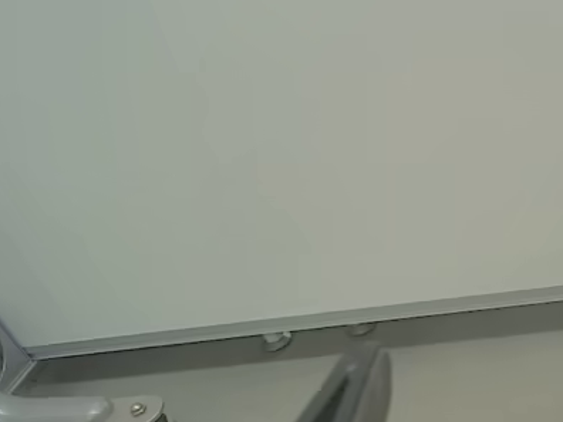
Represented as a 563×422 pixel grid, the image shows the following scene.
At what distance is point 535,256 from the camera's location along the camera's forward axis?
686mm

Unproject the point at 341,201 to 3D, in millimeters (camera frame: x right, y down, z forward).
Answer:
(60, -10, 718)

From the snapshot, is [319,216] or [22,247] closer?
[319,216]

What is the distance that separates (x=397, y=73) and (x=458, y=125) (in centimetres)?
7.1

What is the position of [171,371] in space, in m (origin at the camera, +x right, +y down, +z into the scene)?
(-0.134, 0.204, 0.941)

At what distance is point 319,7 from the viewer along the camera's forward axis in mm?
626

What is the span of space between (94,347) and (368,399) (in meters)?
0.864

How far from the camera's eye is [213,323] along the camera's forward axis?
2.787 feet

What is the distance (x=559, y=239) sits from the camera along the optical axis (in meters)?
0.669

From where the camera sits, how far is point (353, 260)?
2.467ft

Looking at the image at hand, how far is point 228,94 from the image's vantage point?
0.691 meters

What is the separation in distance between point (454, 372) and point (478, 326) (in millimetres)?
81

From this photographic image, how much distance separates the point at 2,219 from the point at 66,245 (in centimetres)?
6.5

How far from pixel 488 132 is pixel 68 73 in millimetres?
379

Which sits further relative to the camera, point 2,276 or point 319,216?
point 2,276

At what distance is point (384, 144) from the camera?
2.201 feet

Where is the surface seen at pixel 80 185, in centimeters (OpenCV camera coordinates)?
(-19.0, -2.1, 79.2)

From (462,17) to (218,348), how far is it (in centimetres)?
54.5

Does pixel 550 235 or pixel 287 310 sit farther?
pixel 287 310

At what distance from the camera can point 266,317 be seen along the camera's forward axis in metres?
0.825

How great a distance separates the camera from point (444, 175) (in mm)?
670
